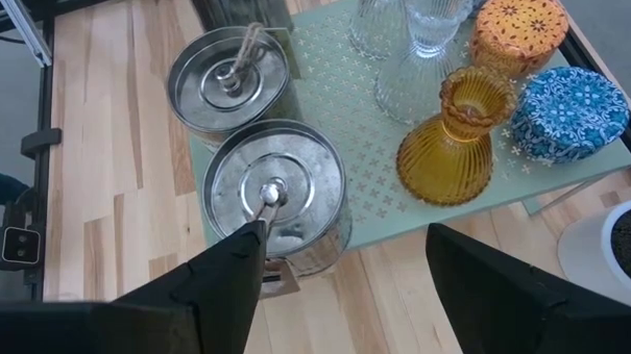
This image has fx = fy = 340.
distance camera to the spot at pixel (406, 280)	36.8 centimetres.
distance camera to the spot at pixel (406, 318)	35.5 centimetres.
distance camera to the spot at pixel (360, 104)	28.1 centimetres.
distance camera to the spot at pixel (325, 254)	18.8 centimetres.
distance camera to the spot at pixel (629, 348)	4.5 centimetres.
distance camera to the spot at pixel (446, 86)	17.4 centimetres.
